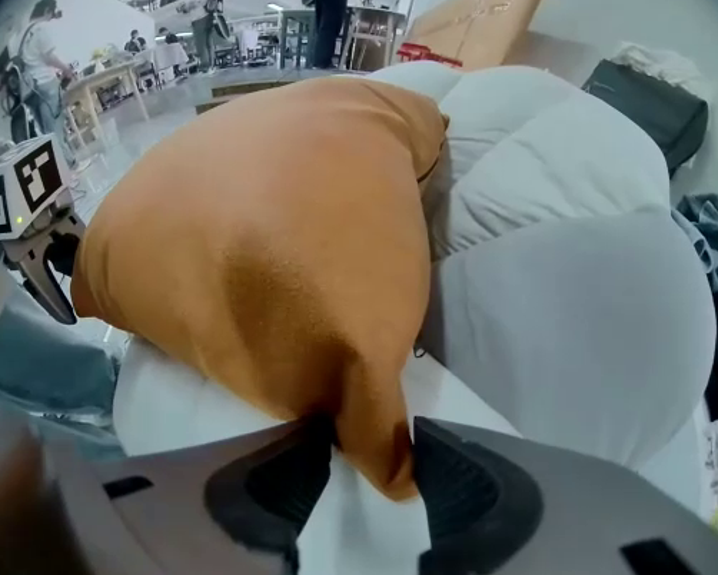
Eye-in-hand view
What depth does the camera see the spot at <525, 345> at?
125 mm.
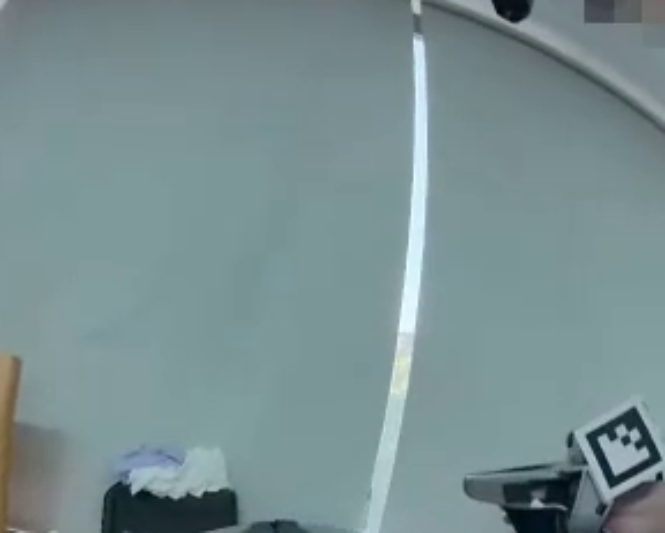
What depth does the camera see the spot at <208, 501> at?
629 mm.
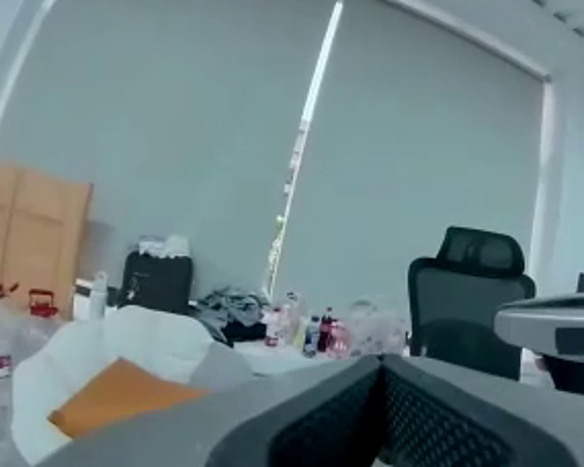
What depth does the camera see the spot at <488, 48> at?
1655 mm.
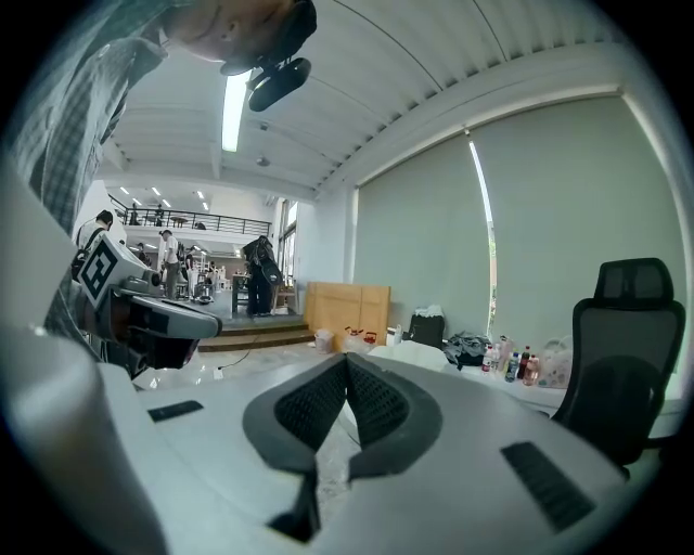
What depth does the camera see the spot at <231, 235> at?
5487 mm.
